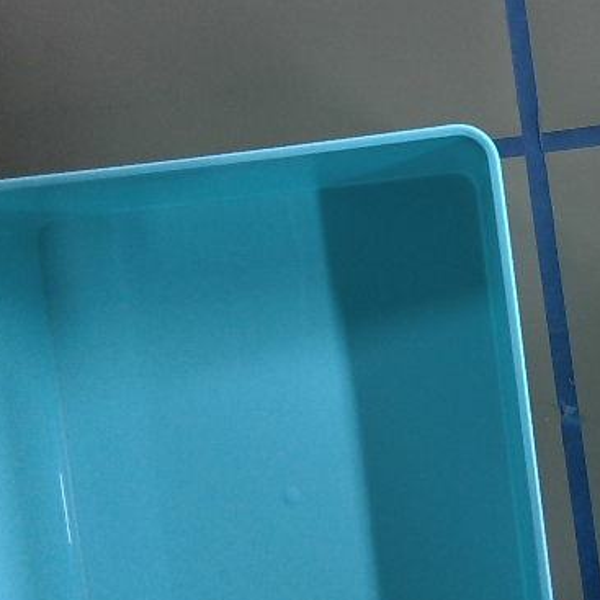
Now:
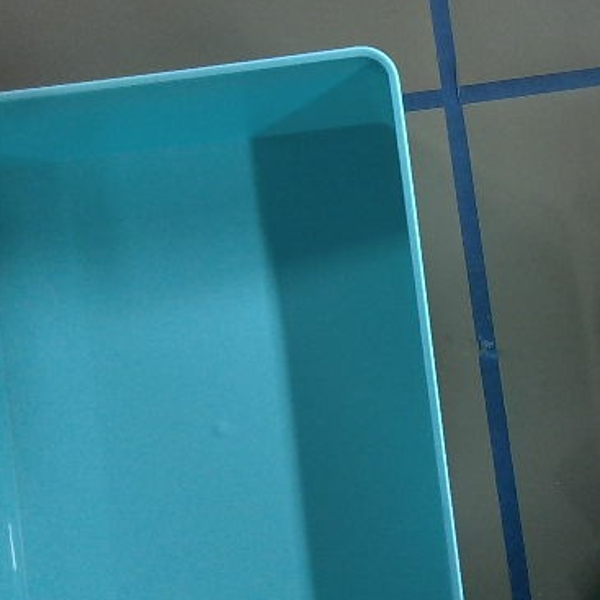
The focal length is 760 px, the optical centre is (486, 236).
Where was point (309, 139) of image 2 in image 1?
[381, 191]
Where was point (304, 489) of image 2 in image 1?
[377, 559]
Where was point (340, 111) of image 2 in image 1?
[418, 168]
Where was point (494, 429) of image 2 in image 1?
[576, 498]
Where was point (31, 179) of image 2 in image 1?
[86, 231]
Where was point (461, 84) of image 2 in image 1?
[544, 130]
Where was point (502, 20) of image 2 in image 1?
[589, 60]
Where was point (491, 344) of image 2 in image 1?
[573, 409]
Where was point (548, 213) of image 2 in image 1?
out of view
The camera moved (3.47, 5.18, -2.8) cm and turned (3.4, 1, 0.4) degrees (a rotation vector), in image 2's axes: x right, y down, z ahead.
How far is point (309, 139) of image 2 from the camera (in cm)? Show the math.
Same point in image 1: (381, 191)
Lens distortion: small
With the camera's turn undone = (381, 191) rotated by (-3.4, -1, -0.4) degrees = (367, 237)
Shift in y = 237 - 139 = 98 px
Pixels from centre = 237 - 236 = 1 px
Depth = (focal length * move down - pixels from centre * move ahead) / shift = (760 * 5.18 - 1 * (-2.8)) / 98 = (3936.8 - (-2.8)) / 98 = 3939.6 / 98 = 40.2 cm
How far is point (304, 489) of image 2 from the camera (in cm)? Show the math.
Same point in image 1: (377, 559)
Lens distortion: small
With the camera's turn undone = (377, 559) rotated by (-3.4, -1, -0.4) degrees = (363, 615)
Shift in y = 615 - 489 = 126 px
Pixels from centre = 615 - 236 = 379 px
Depth = (focal length * move down - pixels from centre * move ahead) / shift = (760 * 5.18 - 379 * (-2.8)) / 126 = (3936.8 - (-1061.2)) / 126 = 4998 / 126 = 39.7 cm
